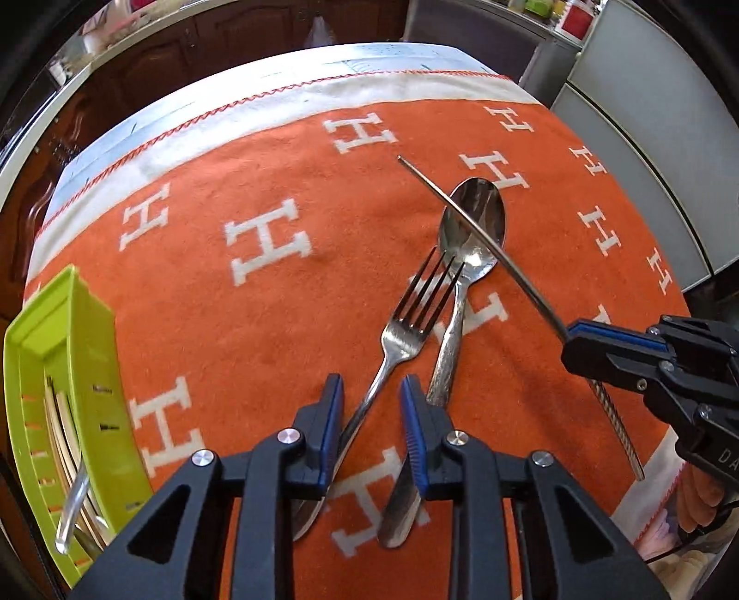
(1) distance camera the point at column 554, row 365
Solution: Around 13.8 centimetres.
(2) Let me know the depth of the point at column 191, row 216.
Solution: Around 15.2 centimetres.
(3) The point at column 265, row 212 from the point at column 314, row 106, distance?
Solution: Around 12.5 centimetres.
(4) The point at column 191, row 216 is how far from the point at column 187, row 320?
Solution: Around 7.2 centimetres.
(5) How far does the point at column 187, row 320 lie from the point of view of this shot?
Solution: Around 13.1 centimetres.
(6) Taking the point at column 265, row 212 as the reference, how far behind it is the point at column 314, row 106 in depth?
Solution: Around 4.0 centimetres.
